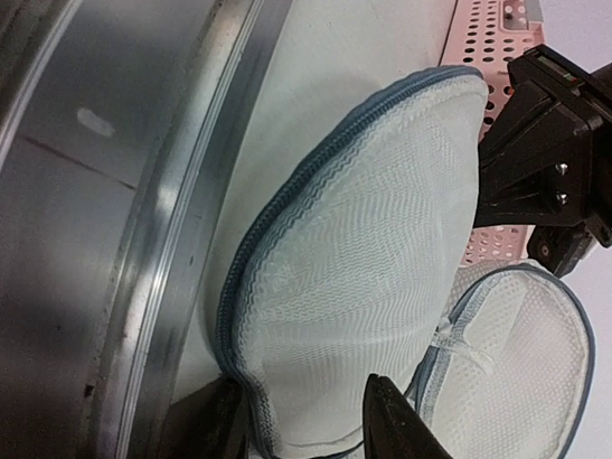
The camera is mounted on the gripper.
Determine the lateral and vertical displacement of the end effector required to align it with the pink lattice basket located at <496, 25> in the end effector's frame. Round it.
15 centimetres right; 10 centimetres up

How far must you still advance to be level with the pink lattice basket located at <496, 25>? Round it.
23 centimetres

